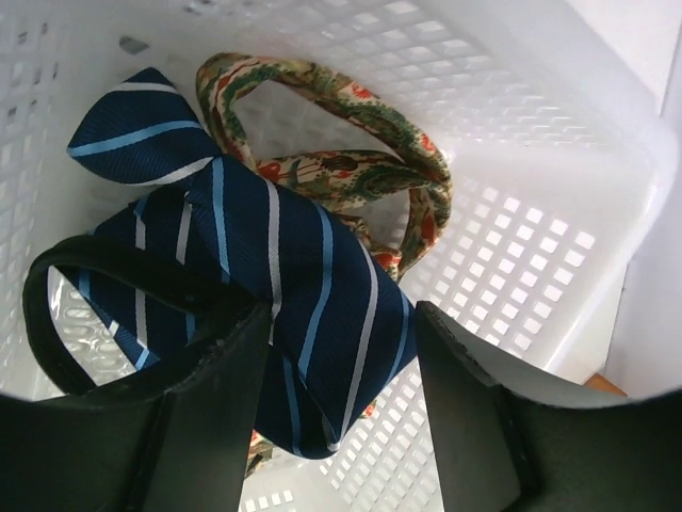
Which of the spot at 161,172 and the perforated wall @ 532,213 is at the greater distance from the camera?

The perforated wall @ 532,213 is further.

From this vantage point, how far off is the spot at 339,48 (cm)?

Somewhere near 13.4 cm.

If I'm looking through this camera, how far away is the spot at 660,379 (cm)?

Roughly 55.1 cm.

Please report the distance between the lens and the spot at 378,388. (Unit: cm)

About 14.2 cm from the camera.

The spot at 184,432 vs the spot at 512,168: is the first one nearer the camera?

Yes.

